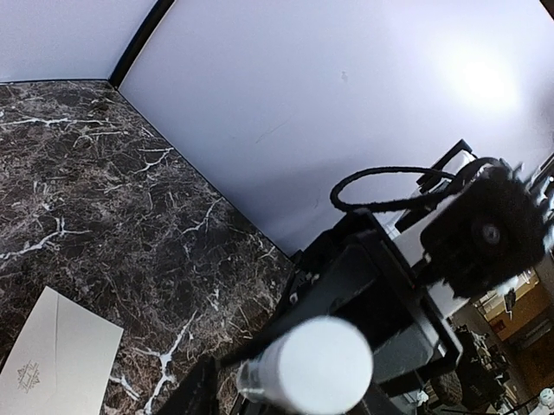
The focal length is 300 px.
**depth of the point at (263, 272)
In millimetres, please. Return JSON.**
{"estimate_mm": 598}

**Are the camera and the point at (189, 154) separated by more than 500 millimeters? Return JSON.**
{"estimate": true}

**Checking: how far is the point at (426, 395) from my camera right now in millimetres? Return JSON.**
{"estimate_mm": 614}

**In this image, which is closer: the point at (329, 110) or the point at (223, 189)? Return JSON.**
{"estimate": "point at (329, 110)"}

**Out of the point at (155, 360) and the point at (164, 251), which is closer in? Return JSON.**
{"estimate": "point at (155, 360)"}

